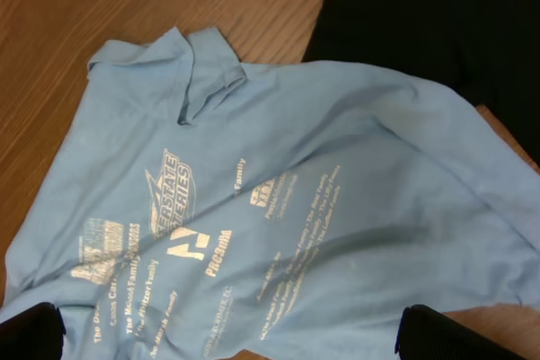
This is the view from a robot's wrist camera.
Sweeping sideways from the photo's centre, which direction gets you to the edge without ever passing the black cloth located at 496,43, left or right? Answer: left
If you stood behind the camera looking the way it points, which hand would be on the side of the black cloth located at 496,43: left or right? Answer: right
